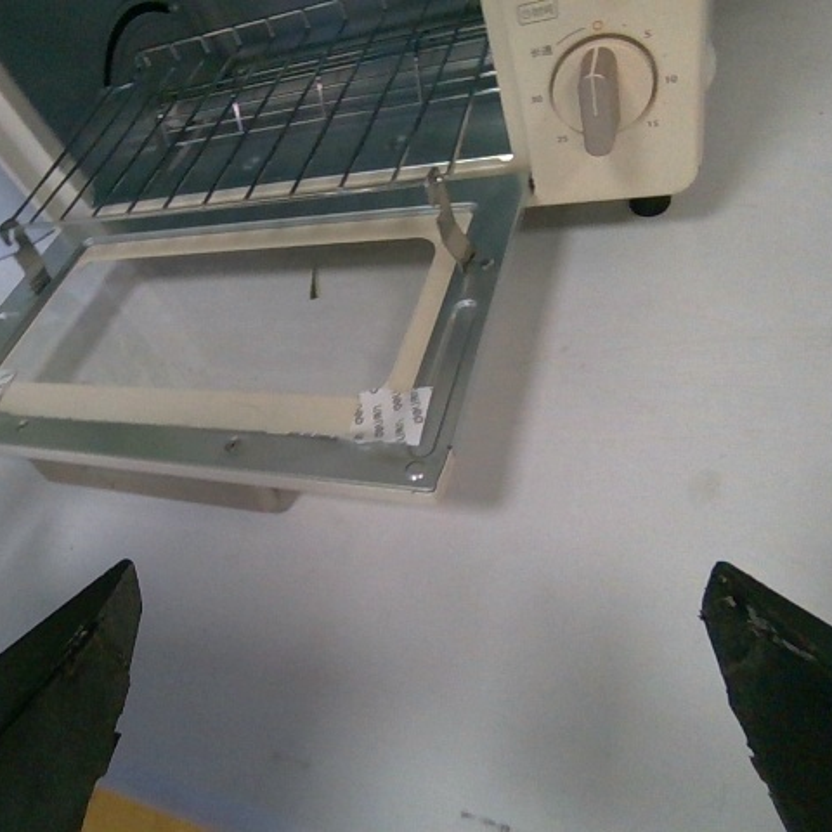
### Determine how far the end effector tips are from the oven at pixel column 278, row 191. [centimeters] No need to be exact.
30

